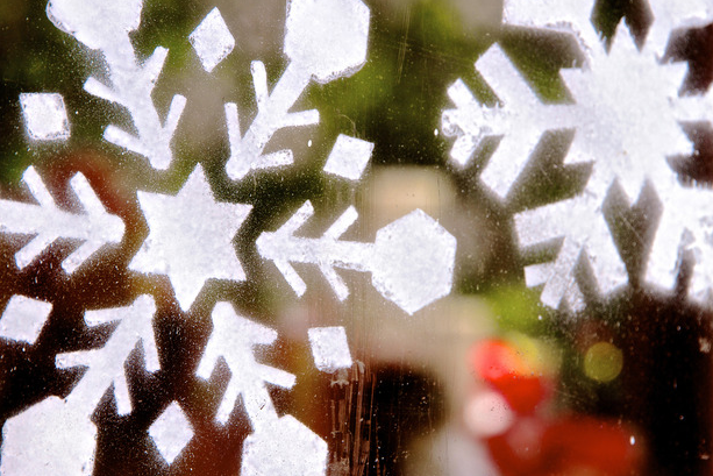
Need the six-pointed star shape at (190, 238)'s length. Answer: 47 mm
Range to the snowflake arm at (107, 29)? Answer: 260 mm
I'm curious how long the hexagonal snowflake center at (627, 115) is. Answer: 62 mm
Can you tell how far the six-pointed star shape at (190, 238) is from the camera? Answer: 263 mm
